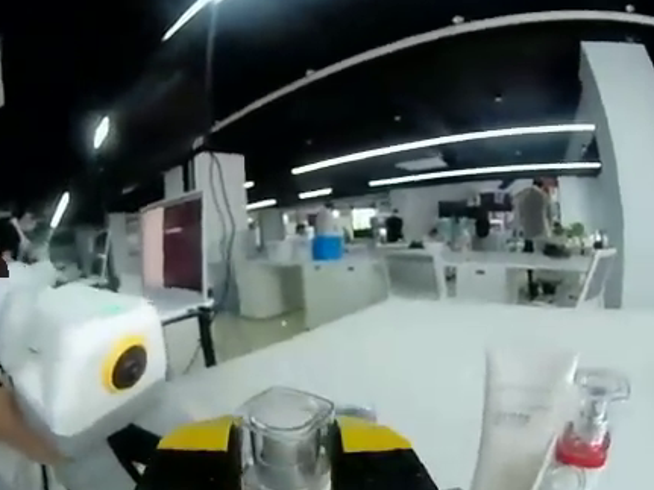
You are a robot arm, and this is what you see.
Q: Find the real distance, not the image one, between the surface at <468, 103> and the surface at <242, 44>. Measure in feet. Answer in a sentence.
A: They're about 9.0 feet apart.
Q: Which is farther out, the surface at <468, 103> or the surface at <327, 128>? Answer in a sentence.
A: That would be the surface at <327, 128>.
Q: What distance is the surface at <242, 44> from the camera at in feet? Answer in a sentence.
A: I'd estimate 8.4 feet.
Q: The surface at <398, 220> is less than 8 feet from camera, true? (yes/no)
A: no
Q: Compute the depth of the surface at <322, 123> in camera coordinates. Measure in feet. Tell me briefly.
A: Around 14.2 feet.
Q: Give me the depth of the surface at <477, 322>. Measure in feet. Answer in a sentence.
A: The camera is 2.7 feet from the surface at <477, 322>.
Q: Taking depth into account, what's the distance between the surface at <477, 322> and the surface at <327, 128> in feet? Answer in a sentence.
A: That's roughly 13.6 feet.
